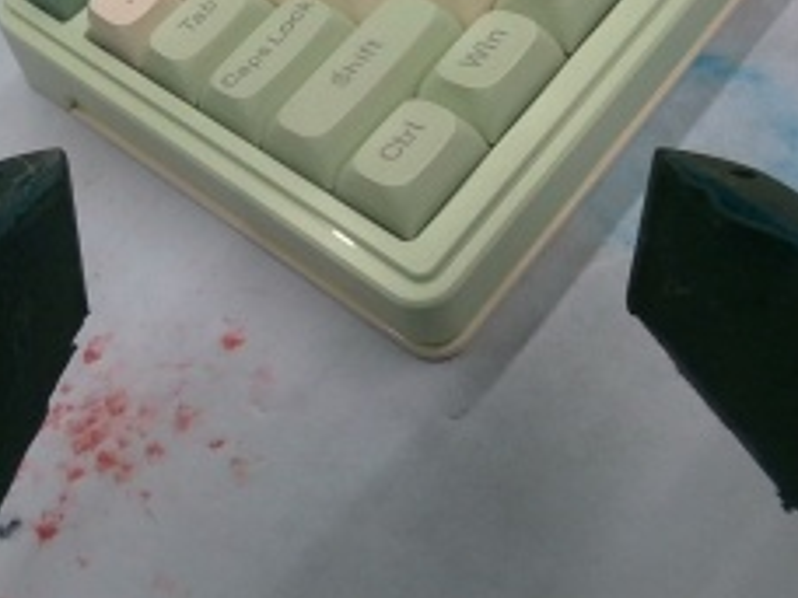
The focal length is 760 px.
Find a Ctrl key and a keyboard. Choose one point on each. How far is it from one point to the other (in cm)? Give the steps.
Ctrl key: at (418, 155), depth ≈ 12.8 cm
Keyboard: at (372, 19), depth ≈ 14.6 cm
Offset across the image ≈ 2.9 cm
Depth offset = 14.6 - 12.8 = 1.8 cm
Straight-line distance = sqrt(offset across the image^2 + depth offset^2) = sqrt(2.9^2 + 1.8^2) = 3.4 cm
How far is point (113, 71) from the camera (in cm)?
16.5
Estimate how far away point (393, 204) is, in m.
0.127
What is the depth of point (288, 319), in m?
0.153
